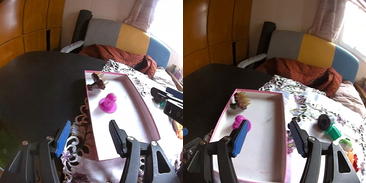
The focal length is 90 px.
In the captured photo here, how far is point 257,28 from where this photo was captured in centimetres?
111.6

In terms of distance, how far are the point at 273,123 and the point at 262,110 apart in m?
0.062

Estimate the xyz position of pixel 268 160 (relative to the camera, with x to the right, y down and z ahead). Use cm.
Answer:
(-1.0, 16.8, 16.3)

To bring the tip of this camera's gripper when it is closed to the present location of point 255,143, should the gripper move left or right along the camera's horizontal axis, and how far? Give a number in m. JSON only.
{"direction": "left", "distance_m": 0.043}

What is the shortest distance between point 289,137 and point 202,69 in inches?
32.29

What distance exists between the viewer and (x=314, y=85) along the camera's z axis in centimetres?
61.9

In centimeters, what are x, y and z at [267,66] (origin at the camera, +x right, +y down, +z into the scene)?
(-6.9, -25.2, 82.9)

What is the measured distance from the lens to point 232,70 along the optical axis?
1.775ft

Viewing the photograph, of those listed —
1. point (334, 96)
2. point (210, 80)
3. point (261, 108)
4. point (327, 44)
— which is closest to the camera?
point (261, 108)

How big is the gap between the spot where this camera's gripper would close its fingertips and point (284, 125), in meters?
0.114

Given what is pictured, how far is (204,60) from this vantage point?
0.672 meters

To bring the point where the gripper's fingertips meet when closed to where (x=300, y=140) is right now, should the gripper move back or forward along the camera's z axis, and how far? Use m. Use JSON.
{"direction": "back", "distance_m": 0.051}

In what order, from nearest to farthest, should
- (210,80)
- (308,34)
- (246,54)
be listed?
(210,80), (308,34), (246,54)

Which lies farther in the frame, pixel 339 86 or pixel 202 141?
pixel 339 86

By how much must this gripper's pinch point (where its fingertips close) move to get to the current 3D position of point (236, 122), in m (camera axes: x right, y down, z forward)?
(-0.092, 0.033, 0.076)

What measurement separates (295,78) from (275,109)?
1.256ft

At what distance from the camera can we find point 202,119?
216 mm

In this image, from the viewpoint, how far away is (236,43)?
1012 millimetres

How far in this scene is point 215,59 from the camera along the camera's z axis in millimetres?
830

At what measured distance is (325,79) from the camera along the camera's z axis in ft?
1.990

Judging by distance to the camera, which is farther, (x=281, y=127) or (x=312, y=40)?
(x=312, y=40)

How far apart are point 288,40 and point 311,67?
415 millimetres

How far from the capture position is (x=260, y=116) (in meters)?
0.273

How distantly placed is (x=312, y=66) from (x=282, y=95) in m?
0.633

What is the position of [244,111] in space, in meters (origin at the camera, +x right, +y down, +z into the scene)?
(-0.101, 0.067, 0.279)

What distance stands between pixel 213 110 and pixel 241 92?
0.138m

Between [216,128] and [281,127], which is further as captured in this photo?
[281,127]
